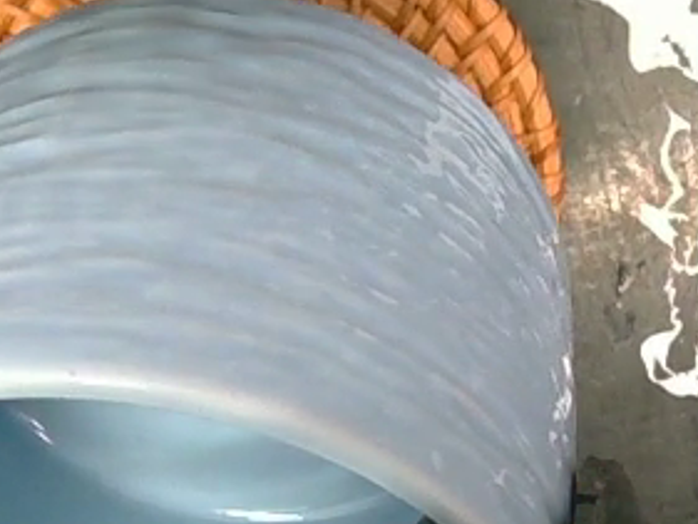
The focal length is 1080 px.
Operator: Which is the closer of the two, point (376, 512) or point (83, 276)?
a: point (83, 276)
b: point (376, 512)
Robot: a: point (83, 276)
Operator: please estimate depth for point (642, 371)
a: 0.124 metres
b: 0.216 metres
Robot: b: 0.216 metres
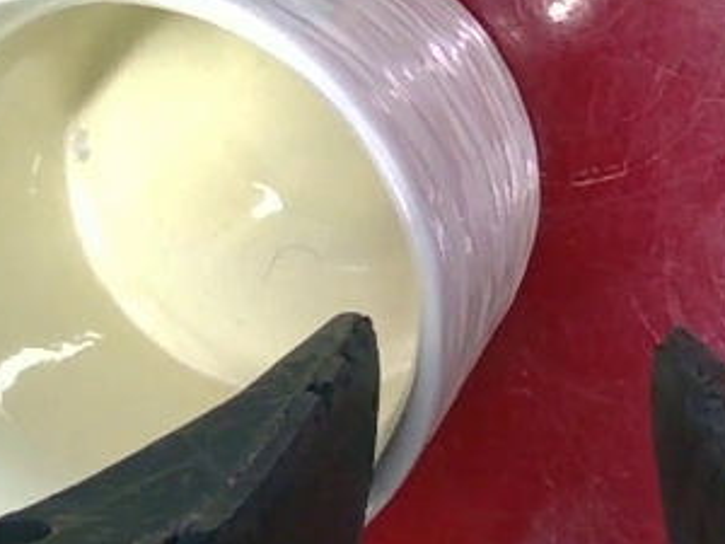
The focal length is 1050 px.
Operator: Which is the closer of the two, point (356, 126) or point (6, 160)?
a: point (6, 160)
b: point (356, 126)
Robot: b: point (356, 126)
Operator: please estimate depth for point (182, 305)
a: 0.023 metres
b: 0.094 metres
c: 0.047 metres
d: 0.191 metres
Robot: d: 0.191 metres
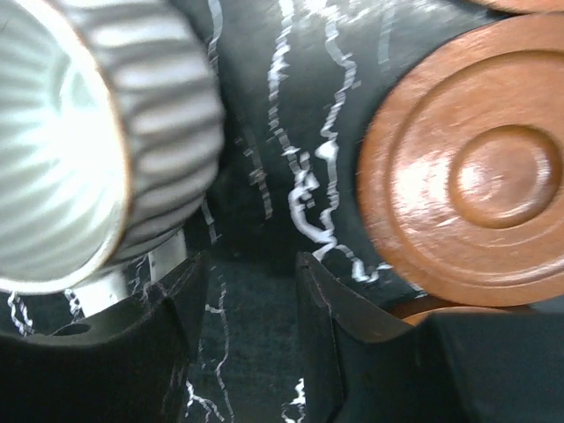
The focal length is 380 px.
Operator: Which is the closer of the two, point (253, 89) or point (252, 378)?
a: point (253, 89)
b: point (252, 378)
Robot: a: point (253, 89)
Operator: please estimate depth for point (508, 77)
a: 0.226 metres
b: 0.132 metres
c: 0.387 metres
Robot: b: 0.132 metres
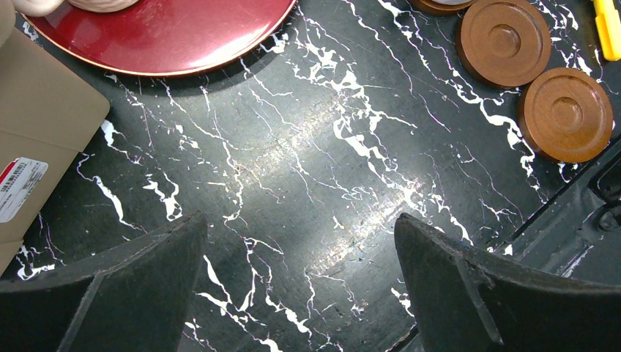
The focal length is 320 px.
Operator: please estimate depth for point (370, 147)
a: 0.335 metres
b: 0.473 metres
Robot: a: 0.335 metres
